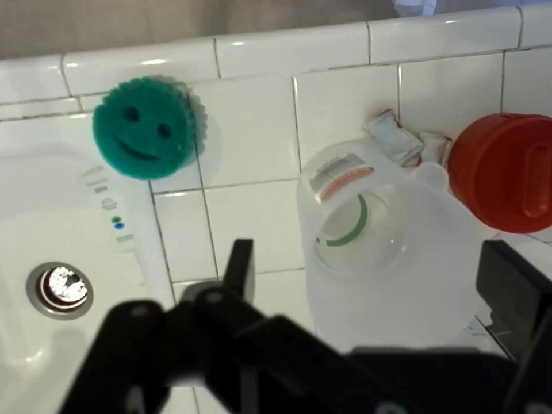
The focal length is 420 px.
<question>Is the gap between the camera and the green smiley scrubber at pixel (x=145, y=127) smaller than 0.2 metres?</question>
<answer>no</answer>
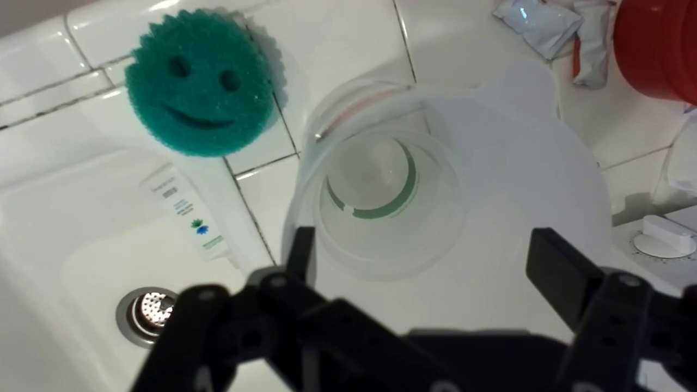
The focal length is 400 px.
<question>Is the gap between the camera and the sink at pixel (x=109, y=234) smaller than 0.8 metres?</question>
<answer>yes</answer>
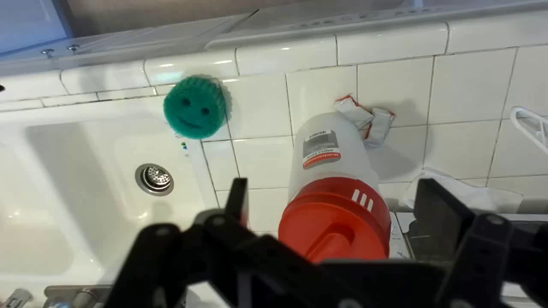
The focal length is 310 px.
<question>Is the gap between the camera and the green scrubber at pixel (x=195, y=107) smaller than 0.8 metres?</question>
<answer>yes</answer>
